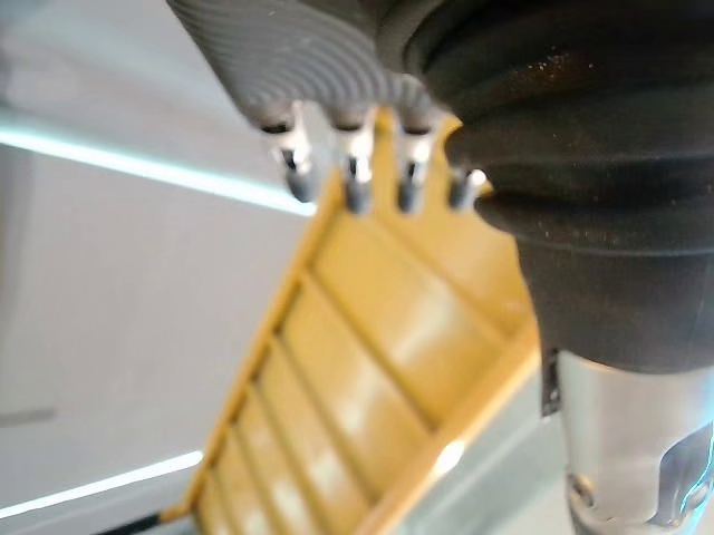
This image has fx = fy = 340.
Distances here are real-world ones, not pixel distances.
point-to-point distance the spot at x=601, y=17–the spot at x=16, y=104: 80.2 cm
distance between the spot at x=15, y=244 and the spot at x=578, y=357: 92.9 cm
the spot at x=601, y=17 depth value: 6.0 cm
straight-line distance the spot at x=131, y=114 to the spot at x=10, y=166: 21.6 cm
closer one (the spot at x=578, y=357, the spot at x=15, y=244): the spot at x=578, y=357
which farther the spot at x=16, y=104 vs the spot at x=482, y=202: the spot at x=16, y=104
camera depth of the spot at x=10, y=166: 57.3 cm
